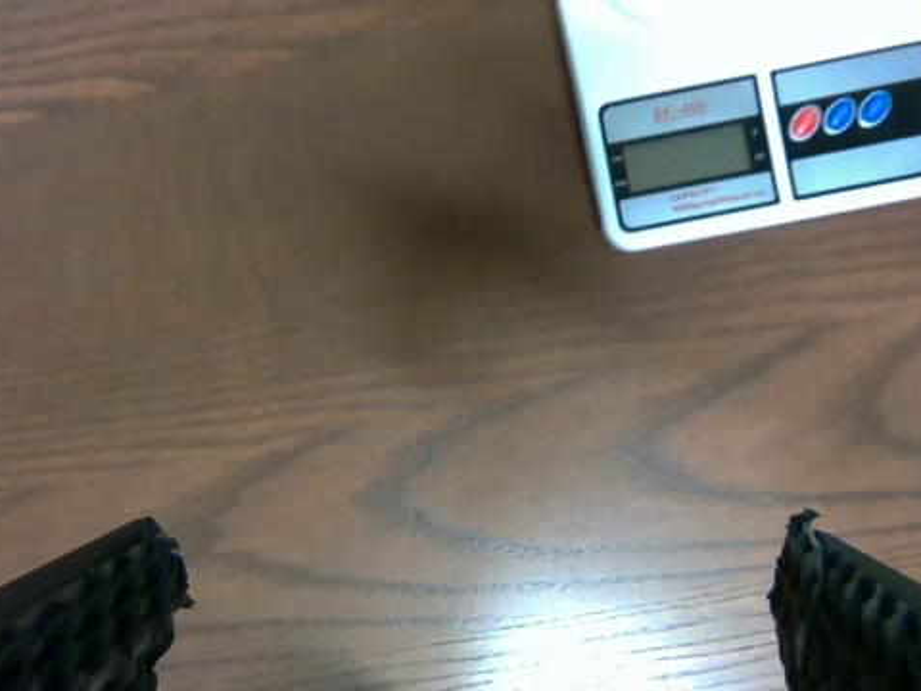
[INFO] the scale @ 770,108 target offset from fingertips: 4.7 in to the right, 1.9 in up, 8.1 in forward
[INFO] remaining stroke from the fingertips to the display @ 705,154: 7.8 in
[INFO] required lateral move for the display @ 705,154: right
[INFO] hand-cam up/down offset from the tool axis to the display @ 705,154: 1.2 in up
